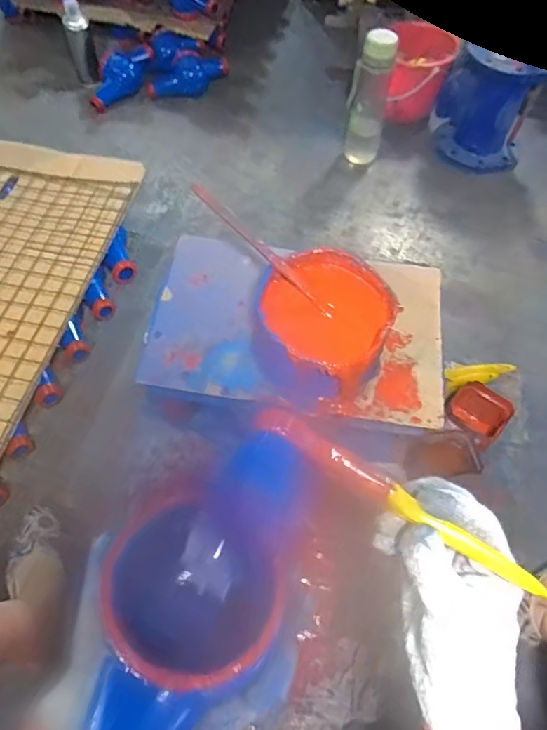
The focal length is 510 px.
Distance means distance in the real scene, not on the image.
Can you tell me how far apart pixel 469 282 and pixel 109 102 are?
0.973m

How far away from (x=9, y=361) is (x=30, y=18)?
107.1cm

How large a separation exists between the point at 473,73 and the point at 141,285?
0.838 m

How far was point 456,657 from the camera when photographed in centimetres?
31.1

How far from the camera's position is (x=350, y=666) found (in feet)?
2.169

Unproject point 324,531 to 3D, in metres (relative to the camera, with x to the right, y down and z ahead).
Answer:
(0.075, 0.244, 0.744)

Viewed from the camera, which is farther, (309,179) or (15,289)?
(309,179)

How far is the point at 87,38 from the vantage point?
1258 millimetres

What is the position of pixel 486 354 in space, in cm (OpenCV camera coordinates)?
(40.4, -2.1, 96.3)

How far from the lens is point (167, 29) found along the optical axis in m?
1.302

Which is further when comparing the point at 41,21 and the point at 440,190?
the point at 41,21

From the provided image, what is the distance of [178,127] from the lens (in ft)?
4.128

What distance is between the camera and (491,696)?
0.302 metres

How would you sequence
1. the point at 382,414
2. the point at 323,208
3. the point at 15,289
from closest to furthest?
the point at 382,414 < the point at 15,289 < the point at 323,208

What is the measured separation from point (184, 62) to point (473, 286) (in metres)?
0.902

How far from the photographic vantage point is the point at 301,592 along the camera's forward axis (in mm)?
722

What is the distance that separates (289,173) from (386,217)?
0.832 feet

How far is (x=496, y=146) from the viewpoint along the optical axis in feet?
3.843

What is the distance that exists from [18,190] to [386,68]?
77.9cm

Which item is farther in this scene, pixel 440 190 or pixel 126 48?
pixel 126 48

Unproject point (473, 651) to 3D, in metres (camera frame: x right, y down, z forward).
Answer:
(0.122, 0.175, 0.310)

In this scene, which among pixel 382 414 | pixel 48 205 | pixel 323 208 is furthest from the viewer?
pixel 323 208

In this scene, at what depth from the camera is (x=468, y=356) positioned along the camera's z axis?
960 mm
